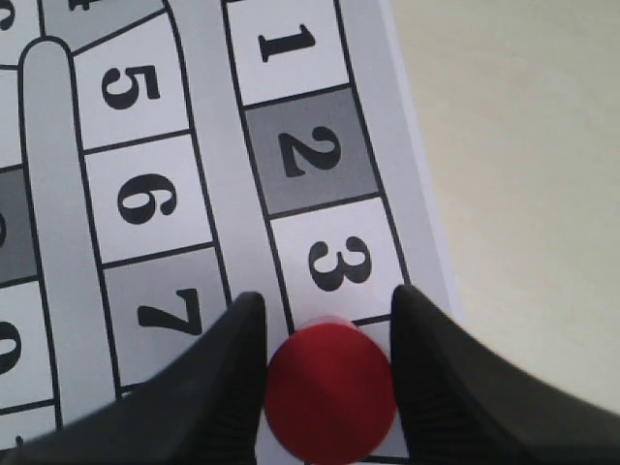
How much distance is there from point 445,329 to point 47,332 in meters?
0.155

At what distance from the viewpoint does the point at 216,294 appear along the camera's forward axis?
0.180 meters

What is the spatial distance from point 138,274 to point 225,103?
0.247 ft

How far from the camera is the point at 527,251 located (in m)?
0.176

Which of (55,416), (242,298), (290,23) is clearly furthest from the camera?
(290,23)

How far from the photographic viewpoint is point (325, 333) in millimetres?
123

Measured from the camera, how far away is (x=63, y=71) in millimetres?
199

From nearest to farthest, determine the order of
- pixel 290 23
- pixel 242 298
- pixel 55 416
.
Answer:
pixel 242 298 → pixel 55 416 → pixel 290 23

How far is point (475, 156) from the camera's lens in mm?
183

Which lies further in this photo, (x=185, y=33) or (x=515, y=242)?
(x=185, y=33)

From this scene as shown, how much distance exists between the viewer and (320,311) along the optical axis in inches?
6.95

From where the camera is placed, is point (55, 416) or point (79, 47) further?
point (79, 47)

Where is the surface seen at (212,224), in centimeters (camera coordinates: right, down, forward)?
(-3.8, 0.4, 18.5)

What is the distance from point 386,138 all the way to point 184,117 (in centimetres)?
8.1

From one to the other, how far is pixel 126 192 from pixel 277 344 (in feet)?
0.275

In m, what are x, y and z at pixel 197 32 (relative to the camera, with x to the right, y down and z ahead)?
(-0.047, -0.075, 0.199)

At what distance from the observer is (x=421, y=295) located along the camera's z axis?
11.0 cm

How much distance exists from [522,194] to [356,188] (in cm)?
6.2

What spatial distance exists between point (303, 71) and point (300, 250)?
73 millimetres

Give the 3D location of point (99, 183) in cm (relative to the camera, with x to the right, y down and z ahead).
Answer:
(-8.3, -1.2, 19.0)

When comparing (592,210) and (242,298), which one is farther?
(592,210)

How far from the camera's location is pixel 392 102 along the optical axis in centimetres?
18.9

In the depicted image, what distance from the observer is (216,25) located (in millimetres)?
199
